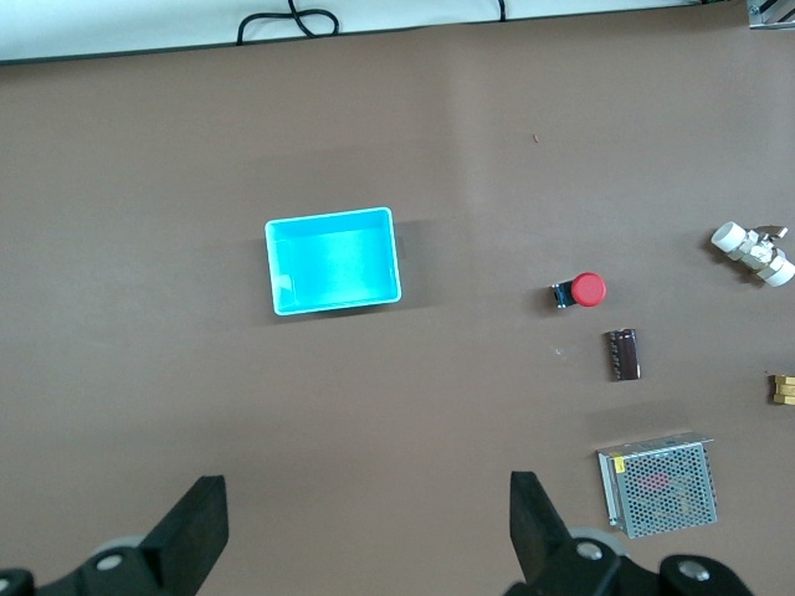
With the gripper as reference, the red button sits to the right.
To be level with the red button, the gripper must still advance thirty-eight centimetres.
